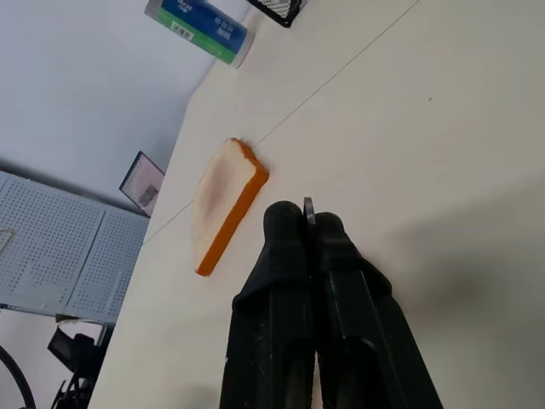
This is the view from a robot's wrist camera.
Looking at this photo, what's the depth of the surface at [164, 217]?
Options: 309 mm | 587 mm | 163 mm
587 mm
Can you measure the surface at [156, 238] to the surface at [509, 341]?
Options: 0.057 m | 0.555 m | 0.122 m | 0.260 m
0.555 m
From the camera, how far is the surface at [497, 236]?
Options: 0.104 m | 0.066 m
0.104 m
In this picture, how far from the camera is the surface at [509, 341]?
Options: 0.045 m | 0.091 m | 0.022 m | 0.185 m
0.091 m
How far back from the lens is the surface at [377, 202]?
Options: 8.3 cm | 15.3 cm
15.3 cm
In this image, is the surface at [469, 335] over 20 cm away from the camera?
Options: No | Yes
No
